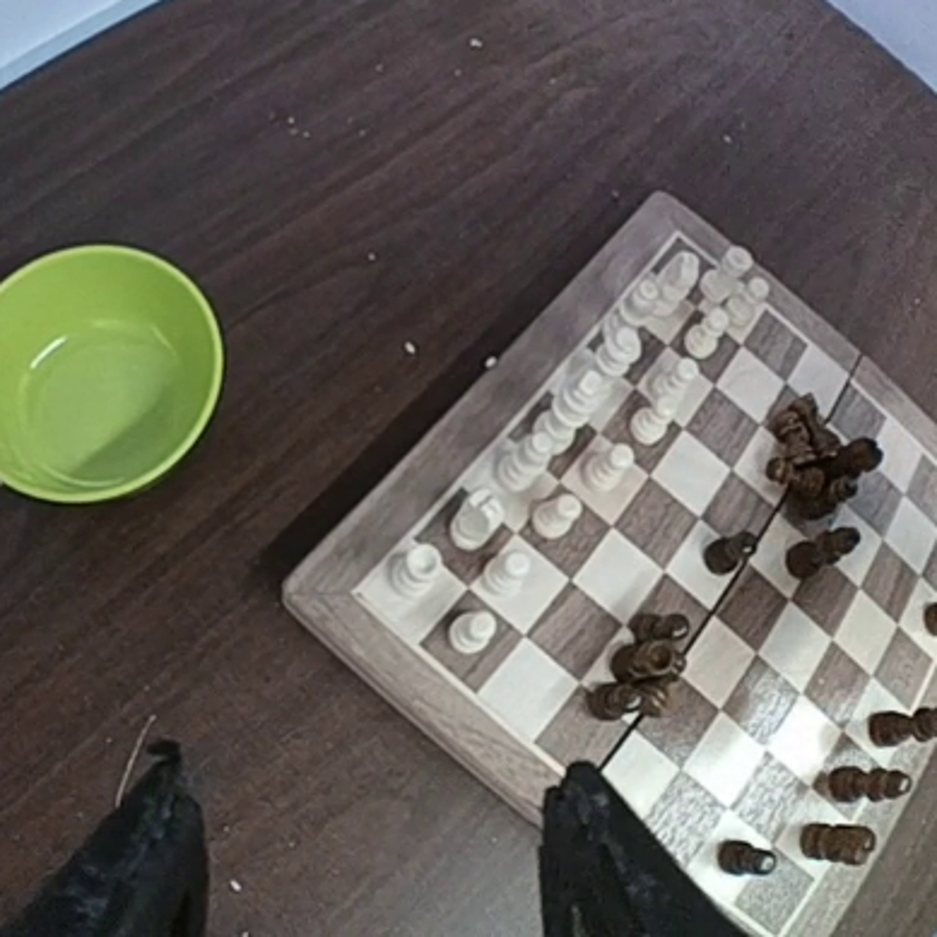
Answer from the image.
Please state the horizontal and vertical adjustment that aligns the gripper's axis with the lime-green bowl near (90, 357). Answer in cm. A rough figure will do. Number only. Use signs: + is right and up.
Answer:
-13, -5
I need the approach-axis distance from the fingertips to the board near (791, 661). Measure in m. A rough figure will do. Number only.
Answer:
0.17
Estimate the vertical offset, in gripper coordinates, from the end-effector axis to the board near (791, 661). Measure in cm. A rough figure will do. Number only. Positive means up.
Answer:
-15
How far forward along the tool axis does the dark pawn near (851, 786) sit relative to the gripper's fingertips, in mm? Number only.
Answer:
119
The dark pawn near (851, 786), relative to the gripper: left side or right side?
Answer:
right
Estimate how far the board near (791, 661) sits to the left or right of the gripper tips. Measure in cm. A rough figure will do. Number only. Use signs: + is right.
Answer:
+18
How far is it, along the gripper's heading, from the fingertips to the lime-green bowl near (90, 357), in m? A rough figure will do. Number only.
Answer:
0.26
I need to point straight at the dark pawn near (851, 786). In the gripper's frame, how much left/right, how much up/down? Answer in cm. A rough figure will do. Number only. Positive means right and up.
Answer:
+20, -18
